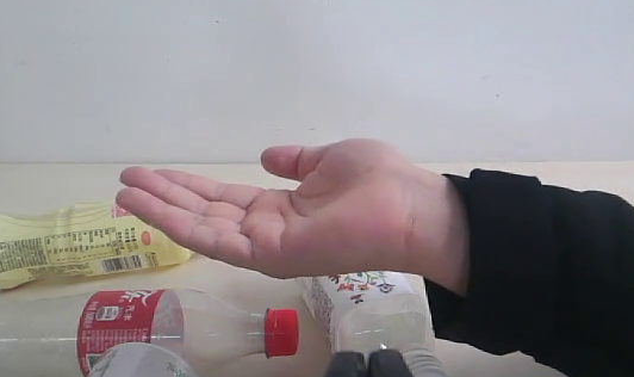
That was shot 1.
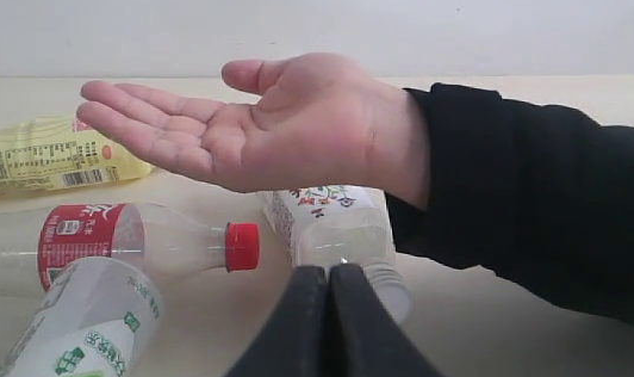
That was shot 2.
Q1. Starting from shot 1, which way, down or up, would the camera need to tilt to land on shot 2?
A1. Down

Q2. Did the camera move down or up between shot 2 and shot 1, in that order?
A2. Up

